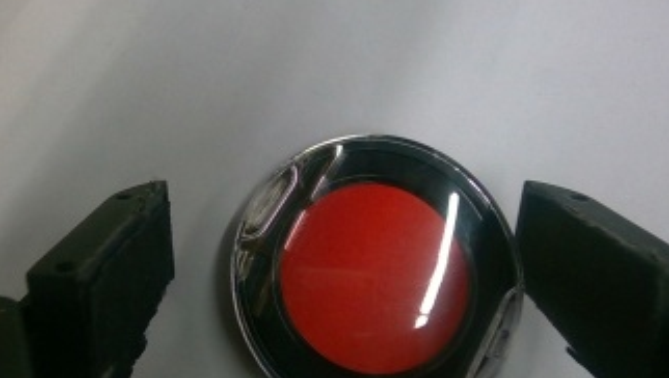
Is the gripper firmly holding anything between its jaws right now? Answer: No, the jaws are open on either side of a round object, with a clear gap on the left side.
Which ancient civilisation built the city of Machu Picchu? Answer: The Inca built Machu Picchu in the 15th century.
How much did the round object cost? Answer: I can't tell its price from the photo.
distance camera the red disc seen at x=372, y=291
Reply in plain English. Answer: The depth is 100 mm.
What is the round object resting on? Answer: It is resting on a plain, pale grey surface.
